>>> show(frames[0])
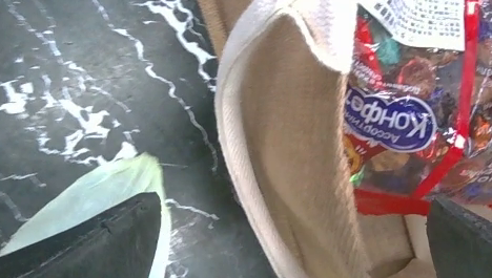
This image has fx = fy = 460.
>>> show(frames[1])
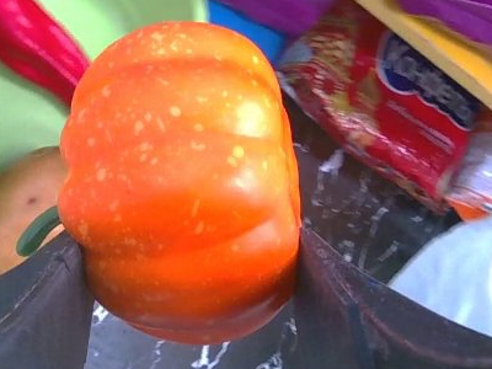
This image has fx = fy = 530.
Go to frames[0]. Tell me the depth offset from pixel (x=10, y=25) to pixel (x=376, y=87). about -0.111 meters
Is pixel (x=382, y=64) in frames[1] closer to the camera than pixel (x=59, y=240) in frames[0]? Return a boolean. false
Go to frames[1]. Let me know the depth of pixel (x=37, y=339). about 0.089 meters
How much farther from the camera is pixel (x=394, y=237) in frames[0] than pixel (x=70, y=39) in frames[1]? 0.058 meters
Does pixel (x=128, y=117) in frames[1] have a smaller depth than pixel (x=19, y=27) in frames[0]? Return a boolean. true
